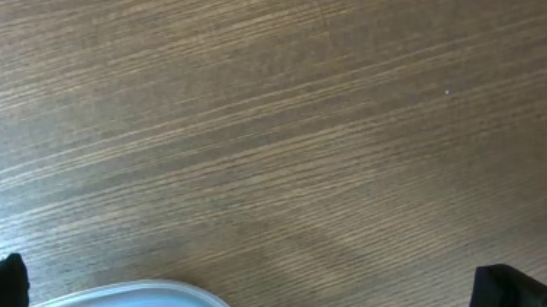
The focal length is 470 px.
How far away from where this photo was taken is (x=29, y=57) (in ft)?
0.877

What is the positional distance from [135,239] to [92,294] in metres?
0.067

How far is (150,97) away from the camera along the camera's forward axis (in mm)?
269

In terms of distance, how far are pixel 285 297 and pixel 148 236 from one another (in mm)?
82

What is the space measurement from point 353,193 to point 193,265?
0.097m

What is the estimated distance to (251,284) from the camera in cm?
26.4

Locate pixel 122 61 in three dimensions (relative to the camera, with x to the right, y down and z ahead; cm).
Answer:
(-8.9, -5.4, 26.9)

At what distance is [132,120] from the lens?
0.877 feet

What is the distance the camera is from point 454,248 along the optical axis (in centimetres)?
26.9

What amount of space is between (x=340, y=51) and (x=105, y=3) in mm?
143

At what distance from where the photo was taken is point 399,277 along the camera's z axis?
26.7 cm

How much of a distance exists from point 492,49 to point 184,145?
0.621 feet

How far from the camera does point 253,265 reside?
0.868ft

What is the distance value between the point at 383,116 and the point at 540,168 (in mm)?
94

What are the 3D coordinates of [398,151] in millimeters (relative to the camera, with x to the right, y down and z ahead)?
(71, -2, 272)

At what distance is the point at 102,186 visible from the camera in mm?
264

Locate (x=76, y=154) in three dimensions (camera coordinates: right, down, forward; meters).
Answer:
(-0.113, 0.000, 0.265)

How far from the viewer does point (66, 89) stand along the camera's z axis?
0.267 m
